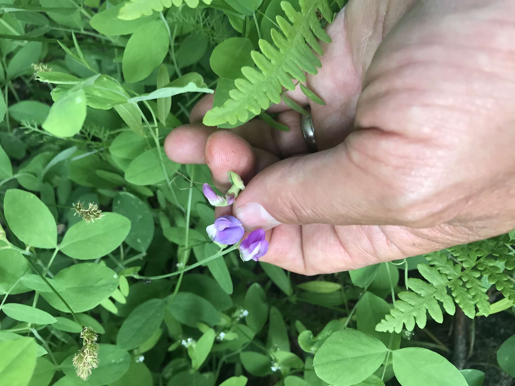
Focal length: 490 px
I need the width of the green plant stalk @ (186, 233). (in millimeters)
2
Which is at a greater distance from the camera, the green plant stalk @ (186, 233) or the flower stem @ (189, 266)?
green plant stalk
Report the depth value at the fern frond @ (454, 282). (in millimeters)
191
